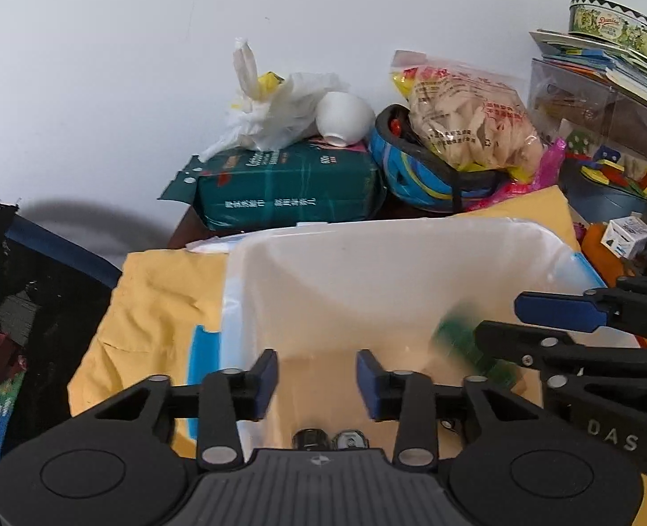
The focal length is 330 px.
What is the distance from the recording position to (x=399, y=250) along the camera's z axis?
23.1cm

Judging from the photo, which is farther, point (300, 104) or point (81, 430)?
point (300, 104)

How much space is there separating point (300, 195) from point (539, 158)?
0.35m

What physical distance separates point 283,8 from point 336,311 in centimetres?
48.9

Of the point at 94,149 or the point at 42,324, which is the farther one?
the point at 94,149

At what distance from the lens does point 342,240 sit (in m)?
0.22

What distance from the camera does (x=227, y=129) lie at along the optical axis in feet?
1.49

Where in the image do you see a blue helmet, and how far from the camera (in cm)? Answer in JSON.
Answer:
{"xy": [424, 175], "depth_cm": 43.4}

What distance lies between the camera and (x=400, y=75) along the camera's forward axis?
495 mm

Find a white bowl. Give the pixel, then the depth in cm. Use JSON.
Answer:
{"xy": [344, 117], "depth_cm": 45.8}

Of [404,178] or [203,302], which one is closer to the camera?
[203,302]

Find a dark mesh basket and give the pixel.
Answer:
(14,304)

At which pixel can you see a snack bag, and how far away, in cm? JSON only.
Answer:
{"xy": [468, 117], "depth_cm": 40.9}

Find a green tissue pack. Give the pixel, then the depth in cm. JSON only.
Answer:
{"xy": [286, 188], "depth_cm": 44.2}

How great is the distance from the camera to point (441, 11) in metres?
0.42

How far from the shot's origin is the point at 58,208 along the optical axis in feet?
2.06

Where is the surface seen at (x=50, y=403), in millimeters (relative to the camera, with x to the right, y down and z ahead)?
(-430, 213, 355)

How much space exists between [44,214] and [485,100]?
987 mm

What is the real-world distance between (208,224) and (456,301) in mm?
357

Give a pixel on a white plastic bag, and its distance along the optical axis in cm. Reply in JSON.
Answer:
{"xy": [281, 104], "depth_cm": 42.5}

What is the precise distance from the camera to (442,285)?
0.856ft

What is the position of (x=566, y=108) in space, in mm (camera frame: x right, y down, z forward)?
(389, -255, 385)

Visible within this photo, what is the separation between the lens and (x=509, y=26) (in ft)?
1.38
